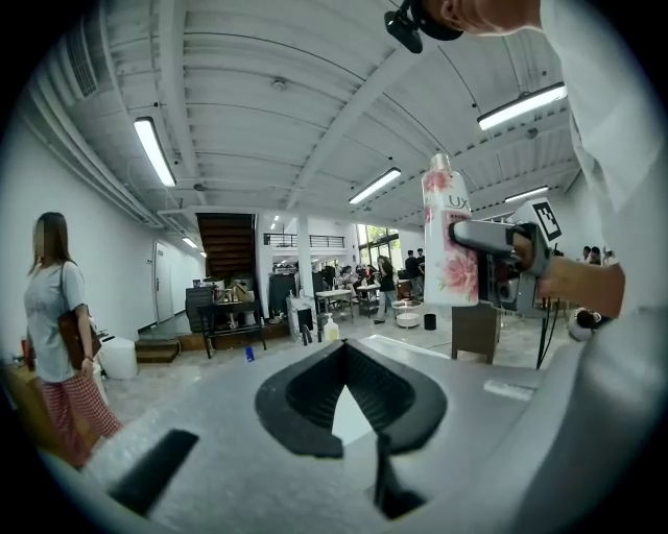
is the point at x=313, y=241 behind the bottle @ x=448, y=245 depth-wise
yes
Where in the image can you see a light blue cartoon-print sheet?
light blue cartoon-print sheet not visible
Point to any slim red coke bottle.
not in this picture
